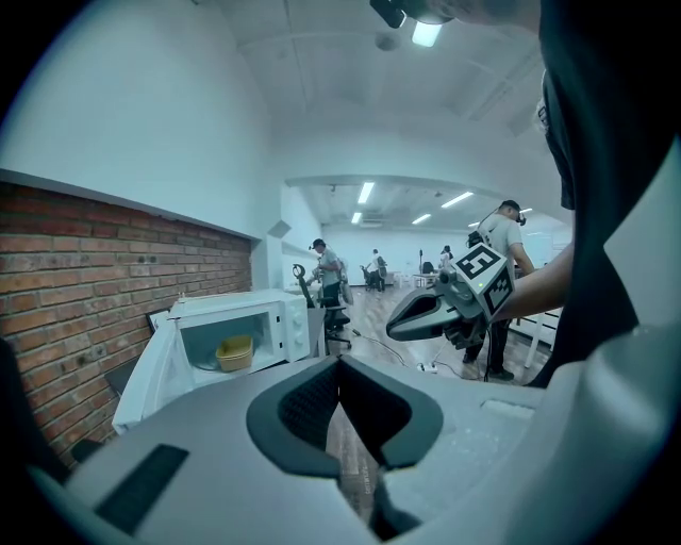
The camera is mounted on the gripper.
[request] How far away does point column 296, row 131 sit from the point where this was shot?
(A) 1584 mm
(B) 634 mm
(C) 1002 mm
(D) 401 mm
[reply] A
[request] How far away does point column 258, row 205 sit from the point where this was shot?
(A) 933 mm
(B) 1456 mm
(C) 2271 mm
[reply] B
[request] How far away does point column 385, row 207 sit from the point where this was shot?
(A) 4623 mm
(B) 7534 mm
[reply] A
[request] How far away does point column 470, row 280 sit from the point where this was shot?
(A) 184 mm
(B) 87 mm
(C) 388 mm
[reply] A
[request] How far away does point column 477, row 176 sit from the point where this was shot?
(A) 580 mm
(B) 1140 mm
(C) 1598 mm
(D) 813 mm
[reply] C
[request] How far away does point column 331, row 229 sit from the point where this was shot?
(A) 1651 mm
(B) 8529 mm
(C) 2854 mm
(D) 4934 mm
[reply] D
